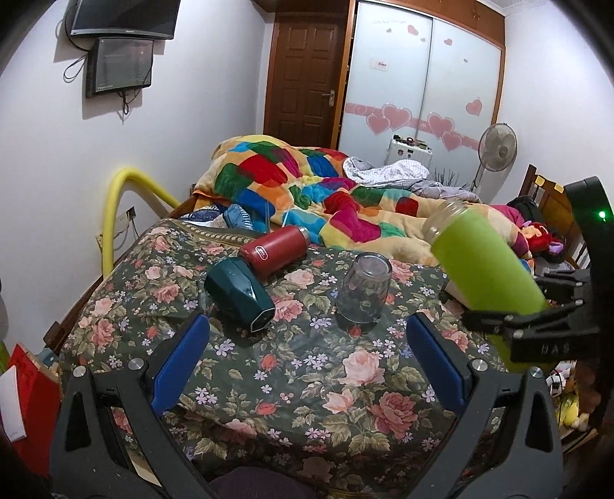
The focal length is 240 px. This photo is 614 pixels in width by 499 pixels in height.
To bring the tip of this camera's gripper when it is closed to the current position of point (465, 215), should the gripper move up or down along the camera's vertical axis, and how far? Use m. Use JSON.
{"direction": "up", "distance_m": 0.063}

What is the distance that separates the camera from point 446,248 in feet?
0.602

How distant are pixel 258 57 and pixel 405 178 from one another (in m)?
2.423

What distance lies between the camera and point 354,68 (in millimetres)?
1636

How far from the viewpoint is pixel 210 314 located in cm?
31.7

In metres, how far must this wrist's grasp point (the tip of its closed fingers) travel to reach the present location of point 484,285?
0.149

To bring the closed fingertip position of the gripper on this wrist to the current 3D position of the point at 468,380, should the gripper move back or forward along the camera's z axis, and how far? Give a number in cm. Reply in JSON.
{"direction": "back", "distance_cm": 7.3}

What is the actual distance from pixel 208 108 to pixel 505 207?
2.318 m

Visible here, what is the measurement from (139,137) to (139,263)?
1.032m

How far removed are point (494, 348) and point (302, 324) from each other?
33.1 centimetres

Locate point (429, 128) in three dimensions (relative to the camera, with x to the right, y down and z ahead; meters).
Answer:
(1.133, -1.103, 1.769)

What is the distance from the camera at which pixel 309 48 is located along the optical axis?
199.8 centimetres

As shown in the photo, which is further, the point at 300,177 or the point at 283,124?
the point at 283,124

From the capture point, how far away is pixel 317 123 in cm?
251.0

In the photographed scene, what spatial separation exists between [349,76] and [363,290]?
2133mm

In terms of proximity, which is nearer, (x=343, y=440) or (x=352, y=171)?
(x=343, y=440)

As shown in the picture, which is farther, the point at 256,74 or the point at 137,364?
the point at 256,74

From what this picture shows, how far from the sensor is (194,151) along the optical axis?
1.579m

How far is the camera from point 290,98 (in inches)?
94.31

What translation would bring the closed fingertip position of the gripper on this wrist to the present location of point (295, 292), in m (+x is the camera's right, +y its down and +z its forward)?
(-0.018, 0.036, 0.236)

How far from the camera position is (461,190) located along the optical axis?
81.0cm

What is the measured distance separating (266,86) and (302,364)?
297.4cm

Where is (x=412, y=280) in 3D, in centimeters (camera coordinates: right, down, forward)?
(19.1, 6.1, 39.9)

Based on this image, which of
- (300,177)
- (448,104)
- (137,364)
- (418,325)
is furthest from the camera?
(448,104)

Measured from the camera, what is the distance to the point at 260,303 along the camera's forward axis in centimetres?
27.8

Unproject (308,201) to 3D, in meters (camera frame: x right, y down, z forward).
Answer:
(0.003, -0.164, 0.840)

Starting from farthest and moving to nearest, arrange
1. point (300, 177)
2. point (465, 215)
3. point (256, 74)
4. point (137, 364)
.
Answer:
point (256, 74), point (300, 177), point (465, 215), point (137, 364)
